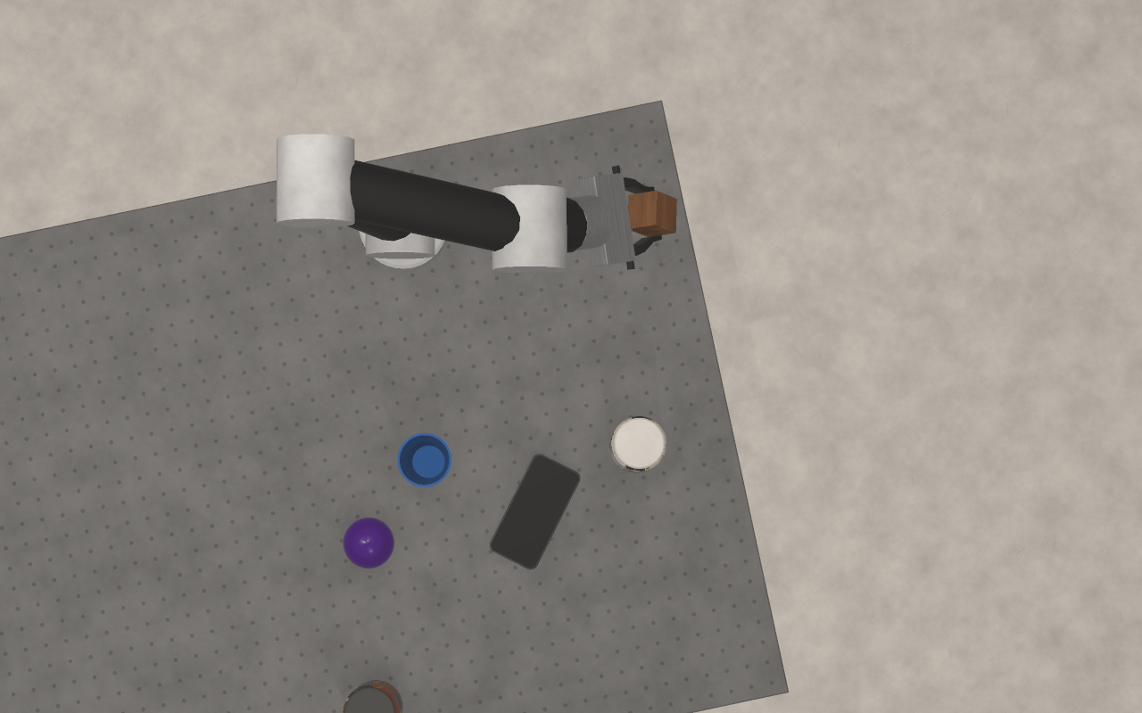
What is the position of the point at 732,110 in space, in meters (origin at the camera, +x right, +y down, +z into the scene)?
(0.258, -0.395, 4.164)

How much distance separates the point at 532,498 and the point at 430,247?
36.0 cm

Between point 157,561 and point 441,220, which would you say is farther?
point 157,561

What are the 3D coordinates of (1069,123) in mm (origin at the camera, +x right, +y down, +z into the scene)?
(798, -374, 4165)

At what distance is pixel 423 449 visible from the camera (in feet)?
11.164

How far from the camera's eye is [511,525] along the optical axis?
3.393 meters

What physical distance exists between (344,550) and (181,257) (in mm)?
446

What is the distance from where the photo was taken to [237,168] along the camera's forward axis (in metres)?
4.155

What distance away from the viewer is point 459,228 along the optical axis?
9.901 ft

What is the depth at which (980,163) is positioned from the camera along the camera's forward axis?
4160 millimetres

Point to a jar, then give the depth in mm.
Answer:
[638,444], 3256 mm

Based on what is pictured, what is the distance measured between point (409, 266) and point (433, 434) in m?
0.236

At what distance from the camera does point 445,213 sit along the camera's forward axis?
3.003 metres

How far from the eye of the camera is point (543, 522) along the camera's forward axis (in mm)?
3393

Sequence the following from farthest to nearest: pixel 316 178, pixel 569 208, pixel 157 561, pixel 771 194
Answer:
pixel 771 194 → pixel 157 561 → pixel 569 208 → pixel 316 178

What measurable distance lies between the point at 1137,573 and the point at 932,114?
799 mm

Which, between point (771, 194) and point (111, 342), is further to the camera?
point (771, 194)

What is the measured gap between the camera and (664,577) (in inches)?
133.77

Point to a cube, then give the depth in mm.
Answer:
(652,213), 3261 mm
